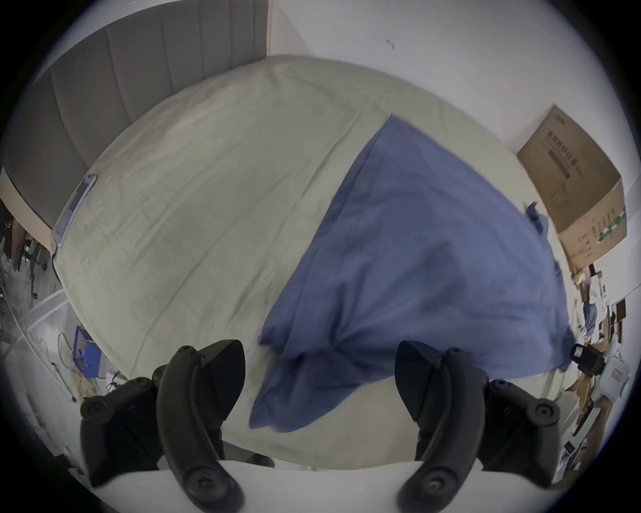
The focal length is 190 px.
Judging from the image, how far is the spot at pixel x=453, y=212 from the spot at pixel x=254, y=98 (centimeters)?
39.3 centimeters.
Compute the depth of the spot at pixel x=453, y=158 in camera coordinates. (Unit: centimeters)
27.3 centimeters.
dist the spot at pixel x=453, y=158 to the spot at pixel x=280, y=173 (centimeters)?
32.6 centimeters.
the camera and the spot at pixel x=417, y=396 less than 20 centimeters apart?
Yes.
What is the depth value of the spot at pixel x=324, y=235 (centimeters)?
16.4 centimeters.
